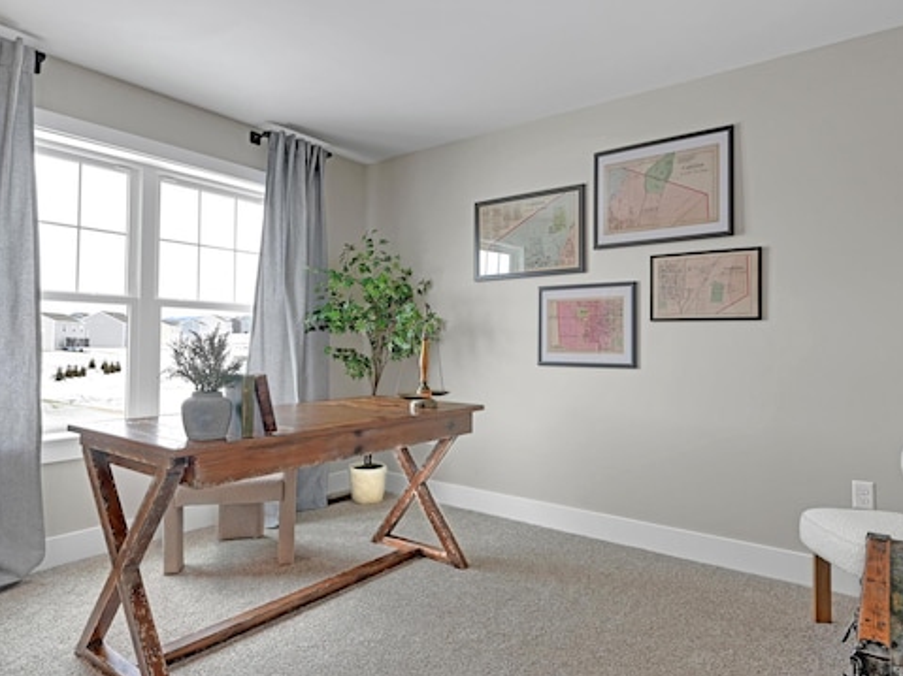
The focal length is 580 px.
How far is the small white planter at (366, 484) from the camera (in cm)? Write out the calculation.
Edges: (368, 464), (368, 505)
Physical size ≈ 28.6 cm
Size in pixels = 505 - 464 = 41 px
Distance from the camera = focal length · physical size / size in pixels = 580 · 28.6 / 41 = 404.6 cm
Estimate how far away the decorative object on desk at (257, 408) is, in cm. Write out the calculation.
Edges: (251, 375), (251, 436)
Physical size ≈ 20.2 cm
Size in pixels = 436 - 375 = 61 px
Distance from the camera = focal length · physical size / size in pixels = 580 · 20.2 / 61 = 192.1 cm
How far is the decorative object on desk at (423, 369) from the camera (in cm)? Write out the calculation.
Edges: (434, 339), (409, 403)
Physical size ≈ 32.8 cm
Size in pixels = √((434 - 409)² + (403 - 339)²) = 69 px
Distance from the camera = focal length · physical size / size in pixels = 580 · 32.8 / 69 = 275.7 cm
